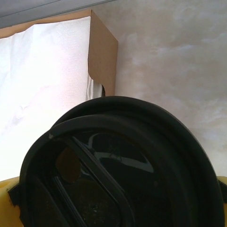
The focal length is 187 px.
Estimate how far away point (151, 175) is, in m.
0.07
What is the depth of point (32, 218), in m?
0.09
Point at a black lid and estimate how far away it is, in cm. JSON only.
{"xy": [120, 165], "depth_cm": 7.3}
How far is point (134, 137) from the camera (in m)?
0.07
